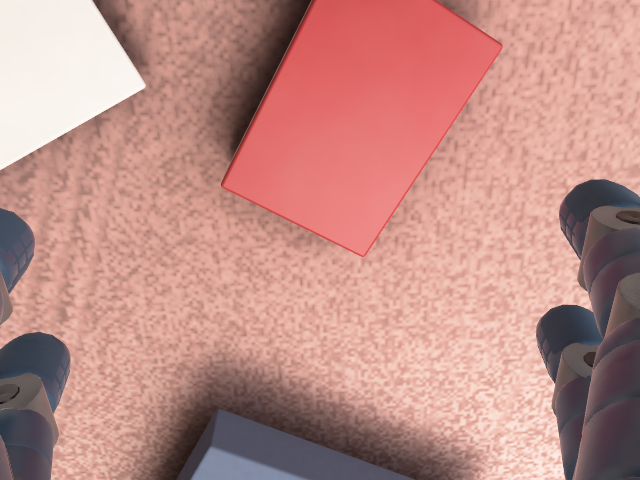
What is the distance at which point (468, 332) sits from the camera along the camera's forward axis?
1.195 ft

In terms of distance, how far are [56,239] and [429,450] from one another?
0.324 meters

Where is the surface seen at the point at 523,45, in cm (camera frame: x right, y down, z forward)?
(11.5, -11.0, 28.3)

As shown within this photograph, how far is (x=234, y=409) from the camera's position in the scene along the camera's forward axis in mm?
387

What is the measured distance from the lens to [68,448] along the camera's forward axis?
0.397 m

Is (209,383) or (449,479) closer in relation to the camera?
(209,383)

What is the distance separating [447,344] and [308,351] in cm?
10.2

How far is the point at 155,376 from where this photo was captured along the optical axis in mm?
371

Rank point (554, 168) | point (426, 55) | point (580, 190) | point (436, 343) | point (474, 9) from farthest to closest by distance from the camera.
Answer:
1. point (436, 343)
2. point (554, 168)
3. point (474, 9)
4. point (426, 55)
5. point (580, 190)

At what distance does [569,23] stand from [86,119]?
0.270m

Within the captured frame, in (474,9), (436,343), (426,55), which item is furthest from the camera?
(436,343)

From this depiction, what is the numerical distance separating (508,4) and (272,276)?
0.703ft

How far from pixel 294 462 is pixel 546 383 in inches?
7.95

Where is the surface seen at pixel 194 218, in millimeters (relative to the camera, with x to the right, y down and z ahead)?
(-80, -14, 320)

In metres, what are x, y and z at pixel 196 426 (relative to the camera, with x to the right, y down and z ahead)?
(-0.096, 0.146, 0.392)

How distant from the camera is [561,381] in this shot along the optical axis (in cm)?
12.2

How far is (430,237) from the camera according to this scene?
0.331m

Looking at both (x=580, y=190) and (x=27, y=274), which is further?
(x=27, y=274)

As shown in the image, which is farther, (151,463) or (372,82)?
(151,463)

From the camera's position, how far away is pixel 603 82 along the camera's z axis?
0.293 m

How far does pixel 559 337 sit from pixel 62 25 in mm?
261

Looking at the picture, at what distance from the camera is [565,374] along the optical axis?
12.0 centimetres

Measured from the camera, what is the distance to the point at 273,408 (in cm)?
38.8
